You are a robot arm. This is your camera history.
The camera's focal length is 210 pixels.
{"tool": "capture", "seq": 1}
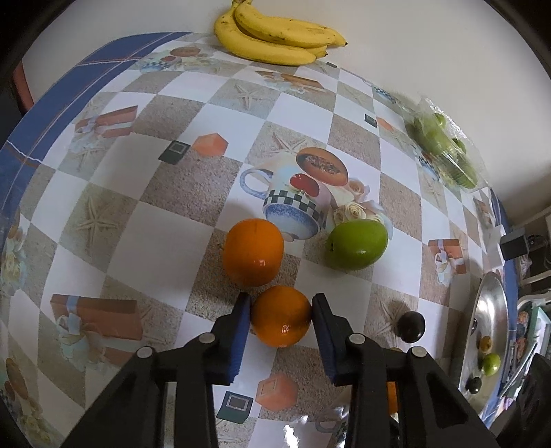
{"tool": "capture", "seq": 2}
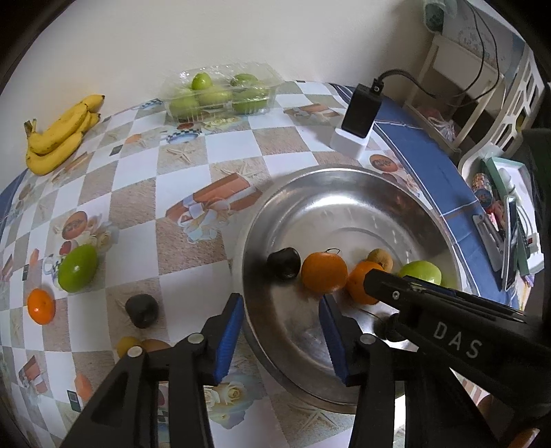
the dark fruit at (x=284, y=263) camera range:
164mm.
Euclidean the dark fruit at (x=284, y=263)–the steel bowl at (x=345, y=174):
117mm.
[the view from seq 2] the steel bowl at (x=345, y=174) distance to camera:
206mm.
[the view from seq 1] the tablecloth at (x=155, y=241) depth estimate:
128mm.
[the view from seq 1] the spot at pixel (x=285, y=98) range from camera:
201mm.
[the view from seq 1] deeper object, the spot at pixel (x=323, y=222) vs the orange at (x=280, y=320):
The spot at pixel (x=323, y=222).
